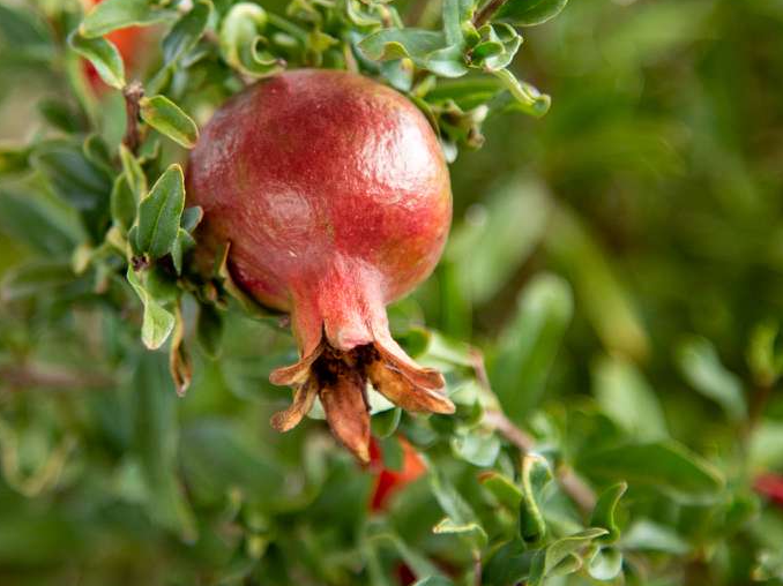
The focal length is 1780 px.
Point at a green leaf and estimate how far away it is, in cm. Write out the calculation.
Pixel: (161, 444)
Opposite edges: (144, 358), (179, 538)
Size in the image = √((179 − 144)² + (538 − 358)²) = 183 px
Physical size ≈ 3.3 cm
Depth = focal length × physical size ÷ size in the image = 1780 × 3.3 ÷ 183 = 32.1 cm
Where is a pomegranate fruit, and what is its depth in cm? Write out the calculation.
Pixel: (330, 233)
Opposite edges: (292, 72), (368, 458)
Size in the image = √((368 − 292)² + (458 − 72)²) = 393 px
Physical size ≈ 5.7 cm
Depth = focal length × physical size ÷ size in the image = 1780 × 5.7 ÷ 393 = 25.8 cm
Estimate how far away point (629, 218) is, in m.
0.530
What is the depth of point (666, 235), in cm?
52.0
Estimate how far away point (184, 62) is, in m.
0.279
